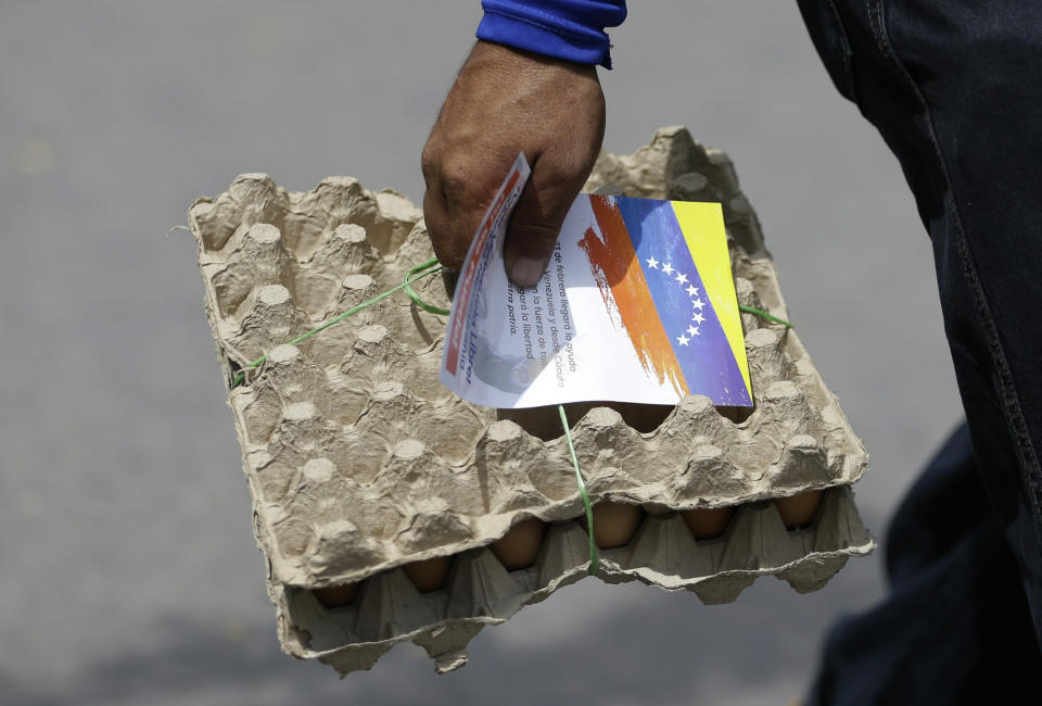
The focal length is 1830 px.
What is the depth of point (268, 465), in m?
0.836
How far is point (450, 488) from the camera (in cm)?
82.6
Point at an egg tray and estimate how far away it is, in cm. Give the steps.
Pixel: (477, 465)
Edge pixels: (227, 378), (851, 492)
Size in pixels = sqrt((851 - 227)**2 + (492 - 378)**2) = 634 px
Actual size ~ 29.8 cm
Depth = focal length * actual size / size in pixels = 1830 * 29.8 / 634 = 86.0 cm
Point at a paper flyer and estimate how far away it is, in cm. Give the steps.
Pixel: (601, 309)
Edge pixels: (447, 326), (736, 298)
Size in pixels = sqrt((736 - 447)**2 + (326 - 298)**2) = 290 px
Actual size ~ 14.2 cm
Depth = focal length * actual size / size in pixels = 1830 * 14.2 / 290 = 89.6 cm
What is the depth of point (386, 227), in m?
1.018
